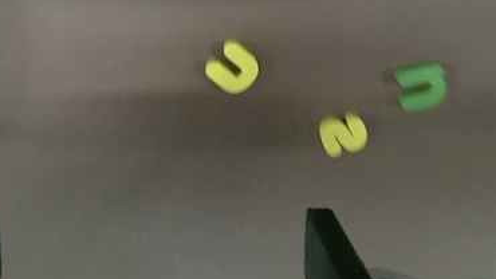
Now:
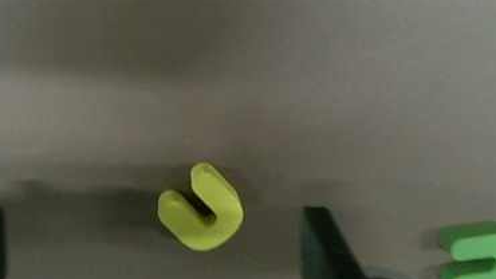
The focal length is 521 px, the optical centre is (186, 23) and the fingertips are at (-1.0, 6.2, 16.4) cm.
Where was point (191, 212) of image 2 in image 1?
[226, 69]
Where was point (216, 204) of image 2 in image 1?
[241, 63]
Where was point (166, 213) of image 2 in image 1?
[211, 71]
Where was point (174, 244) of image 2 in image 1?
[219, 92]
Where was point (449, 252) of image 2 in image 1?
[397, 81]
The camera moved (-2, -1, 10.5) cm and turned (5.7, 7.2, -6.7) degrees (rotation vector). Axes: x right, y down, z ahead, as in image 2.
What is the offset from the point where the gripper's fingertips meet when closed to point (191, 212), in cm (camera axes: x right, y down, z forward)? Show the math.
In image 1: (226, 69)
Lens distortion: small
Corrected for the turn = (226, 69) rotated by (-5.7, -7.2, 6.7) degrees = (152, 122)
Disparity in y = 122 - 212 = -90 px
Pixels from centre = 122 - 23 = 99 px
Depth = (focal length * move down - pixels from centre * move ahead) / disparity = (521 * (-1) - 99 * 10.5) / (-90) = (-521 - 1039.5) / (-90) = -1560.5 / (-90) = 17.3 cm
Right of the camera = (x - centre x) * depth / focal length = (191 - 186) * 17.3 / 521 = 0.2 cm
Down from the camera = (y - centre y) * depth / focal length = (212 - 23) * 17.3 / 521 = 6.3 cm
From the fingertips = (right, down, depth) - fingertips = (0.2, 6.3, 17.3) - (-1.0, 6.2, 16.4) = (1.2, 0.1, 0.9) cm
Would closing now pinch that exact spot? maybe
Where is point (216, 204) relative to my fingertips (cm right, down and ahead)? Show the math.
In image 1: (241, 63)
Lens distortion: small
Corrected for the turn = (241, 63) rotated by (-5.7, -7.2, 6.7) degrees = (168, 118)
Disparity in y = 118 - 204 = -86 px
Pixels from centre = 118 - 23 = 95 px
Depth = (focal length * move down - pixels from centre * move ahead) / disparity = (521 * (-1) - 95 * 10.5) / (-86) = (-521 - 997.5) / (-86) = -1518.5 / (-86) = 17.7 cm
Right of the camera = (x - centre x) * depth / focal length = (216 - 186) * 17.7 / 521 = 1.0 cm
Down from the camera = (y - centre y) * depth / focal length = (204 - 23) * 17.7 / 521 = 6.1 cm
From the fingertips = (right, down, depth) - fingertips = (1.0, 6.1, 17.7) - (-1.0, 6.2, 16.4) = (2.0, -0.1, 1.3) cm
Would closing now pinch that exact spot? maybe
